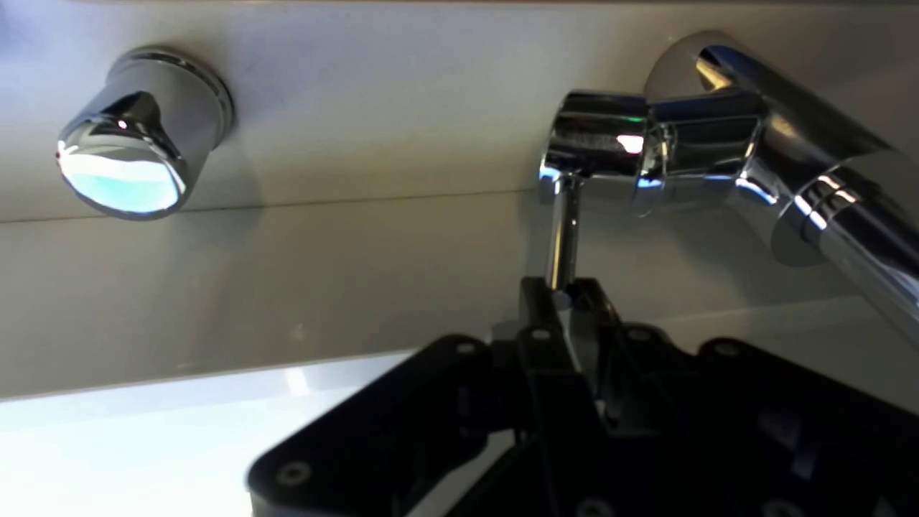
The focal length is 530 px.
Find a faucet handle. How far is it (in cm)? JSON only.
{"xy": [138, 141], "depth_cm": 17.4}
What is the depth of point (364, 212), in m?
0.27
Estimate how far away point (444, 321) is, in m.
0.22
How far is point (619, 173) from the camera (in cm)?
19.6
